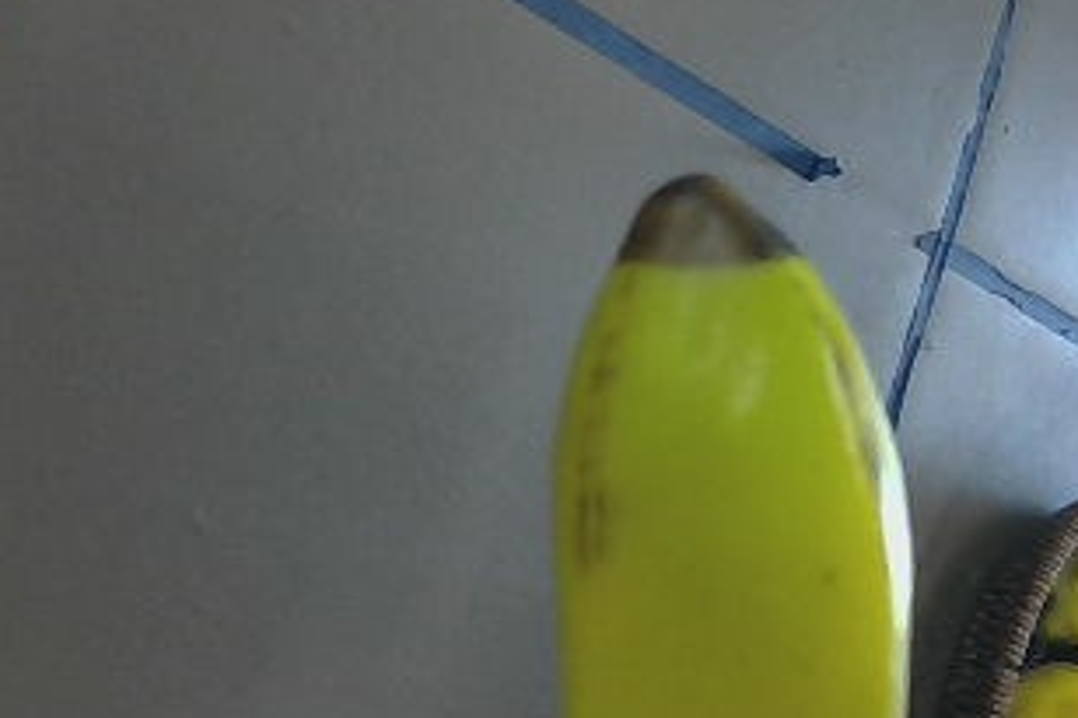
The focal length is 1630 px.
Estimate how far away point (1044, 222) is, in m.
0.68
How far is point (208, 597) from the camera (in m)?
0.41
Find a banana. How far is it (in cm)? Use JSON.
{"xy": [726, 478], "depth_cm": 13.8}
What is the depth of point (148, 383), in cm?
38.7
